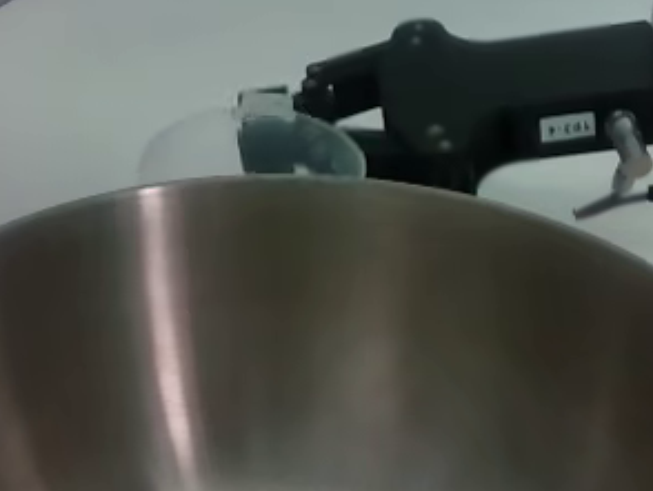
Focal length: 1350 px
Input: Please compute the straight-line distance between pixel (209, 205) and the bowl at (249, 329). [cm] Leave out the unit.
Output: 3.8
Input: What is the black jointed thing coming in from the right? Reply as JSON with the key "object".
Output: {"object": "robot arm"}
Input: Distance of pixel (487, 116) from the lens? [cm] Leave out the unit.
Output: 44.3
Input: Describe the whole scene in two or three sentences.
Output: The curved side of a brushed metal bowl takes up the lower part of the view, with a bright vertical streak of reflected light on the left. Behind its rim, a black robot arm reaches in from the right, and a see-through rounded object is at its end. The background is plain and pale grey.
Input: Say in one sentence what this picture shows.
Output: A large shiny metal bowl fills the foreground, with a black robot arm and a clear, rounded object behind its rim.
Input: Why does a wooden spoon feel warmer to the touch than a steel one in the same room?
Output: Wood carries heat away from your hand more slowly than steel does.
Input: Is it the case that pixel (334, 107) is closer to the camera than pixel (227, 309)? (Y/N)
Output: N
